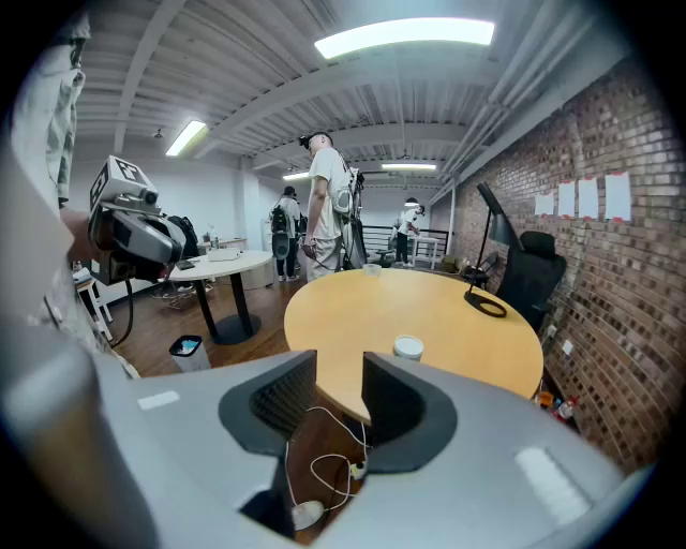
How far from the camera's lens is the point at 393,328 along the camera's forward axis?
46.1 cm

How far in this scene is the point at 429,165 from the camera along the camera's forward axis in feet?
8.953

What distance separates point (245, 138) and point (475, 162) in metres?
4.682

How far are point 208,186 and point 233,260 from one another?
2.952 m

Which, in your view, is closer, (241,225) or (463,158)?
(463,158)

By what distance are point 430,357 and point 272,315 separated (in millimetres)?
1833

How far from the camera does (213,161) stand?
2.590 metres

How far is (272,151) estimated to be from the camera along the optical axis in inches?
122.74

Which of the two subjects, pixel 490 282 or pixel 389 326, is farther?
pixel 490 282

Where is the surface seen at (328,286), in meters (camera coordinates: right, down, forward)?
(-0.068, 0.069, 0.774)

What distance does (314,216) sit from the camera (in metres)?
1.125

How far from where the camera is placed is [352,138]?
8.052 ft

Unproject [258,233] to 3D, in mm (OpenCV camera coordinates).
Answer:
(-2279, -1072, 4065)

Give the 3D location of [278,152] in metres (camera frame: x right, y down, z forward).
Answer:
(-1.478, -2.748, 3.080)

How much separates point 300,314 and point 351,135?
10.750ft

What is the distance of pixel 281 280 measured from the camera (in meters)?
2.943

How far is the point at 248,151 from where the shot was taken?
3.058 m

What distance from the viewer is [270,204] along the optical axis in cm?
441.1

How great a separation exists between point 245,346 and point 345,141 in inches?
136.03

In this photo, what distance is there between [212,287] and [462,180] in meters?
5.784

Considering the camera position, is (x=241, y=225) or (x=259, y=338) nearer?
(x=259, y=338)

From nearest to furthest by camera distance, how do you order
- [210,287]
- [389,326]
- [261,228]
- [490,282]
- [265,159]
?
[389,326], [490,282], [210,287], [265,159], [261,228]

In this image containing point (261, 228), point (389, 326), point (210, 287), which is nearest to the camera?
point (389, 326)
